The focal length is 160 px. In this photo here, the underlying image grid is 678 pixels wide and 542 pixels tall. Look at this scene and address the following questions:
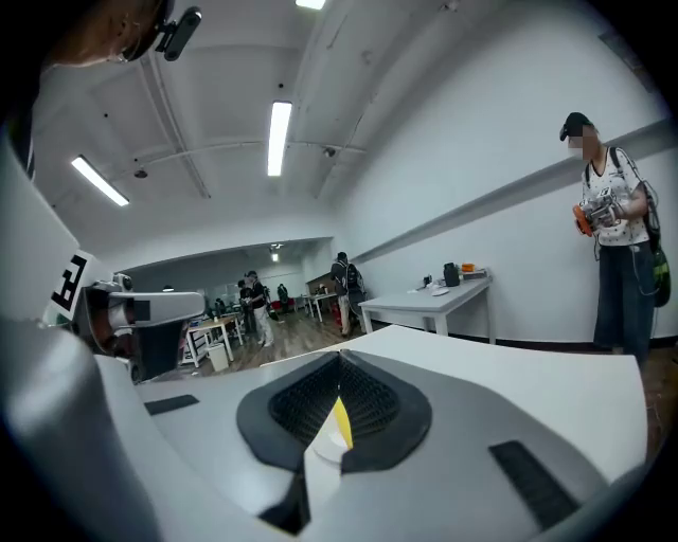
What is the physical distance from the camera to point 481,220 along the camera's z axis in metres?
1.224

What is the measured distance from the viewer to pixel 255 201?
309.6 centimetres

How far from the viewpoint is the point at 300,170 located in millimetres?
2770

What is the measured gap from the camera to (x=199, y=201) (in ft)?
8.550

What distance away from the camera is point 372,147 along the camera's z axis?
2.162m

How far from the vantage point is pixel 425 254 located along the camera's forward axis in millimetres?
1952

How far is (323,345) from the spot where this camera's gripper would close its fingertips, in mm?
2841

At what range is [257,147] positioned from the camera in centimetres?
205.8

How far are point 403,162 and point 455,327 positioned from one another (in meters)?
2.178

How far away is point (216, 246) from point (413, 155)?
360.8 cm

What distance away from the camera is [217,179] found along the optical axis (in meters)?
2.399

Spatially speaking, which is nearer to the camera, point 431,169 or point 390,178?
point 431,169

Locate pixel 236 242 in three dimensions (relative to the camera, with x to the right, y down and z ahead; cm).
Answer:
(-206.1, -58.5, 286.0)

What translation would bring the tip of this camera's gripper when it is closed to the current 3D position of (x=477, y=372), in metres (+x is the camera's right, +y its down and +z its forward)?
(0.306, 0.165, 0.146)

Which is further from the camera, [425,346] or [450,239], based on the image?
[450,239]

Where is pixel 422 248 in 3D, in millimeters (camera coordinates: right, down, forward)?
(1082, -317, 1975)

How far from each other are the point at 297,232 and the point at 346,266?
4.727ft

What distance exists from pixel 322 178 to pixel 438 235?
8.187ft

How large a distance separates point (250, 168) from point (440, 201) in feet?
10.323

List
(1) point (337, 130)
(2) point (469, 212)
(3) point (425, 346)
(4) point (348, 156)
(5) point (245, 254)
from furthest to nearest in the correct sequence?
1. (5) point (245, 254)
2. (4) point (348, 156)
3. (1) point (337, 130)
4. (2) point (469, 212)
5. (3) point (425, 346)

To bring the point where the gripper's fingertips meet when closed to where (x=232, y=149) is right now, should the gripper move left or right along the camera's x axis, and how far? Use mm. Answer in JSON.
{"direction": "left", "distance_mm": 1709}

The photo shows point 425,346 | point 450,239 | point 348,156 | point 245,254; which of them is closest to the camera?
point 425,346

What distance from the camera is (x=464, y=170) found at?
1161 mm

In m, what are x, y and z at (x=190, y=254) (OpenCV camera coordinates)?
(-2.935, -0.346, 2.463)

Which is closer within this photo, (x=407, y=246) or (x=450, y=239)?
(x=450, y=239)

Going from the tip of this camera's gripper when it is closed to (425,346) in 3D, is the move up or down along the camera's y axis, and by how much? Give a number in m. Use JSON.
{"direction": "down", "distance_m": 0.184}

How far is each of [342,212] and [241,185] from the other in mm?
2268
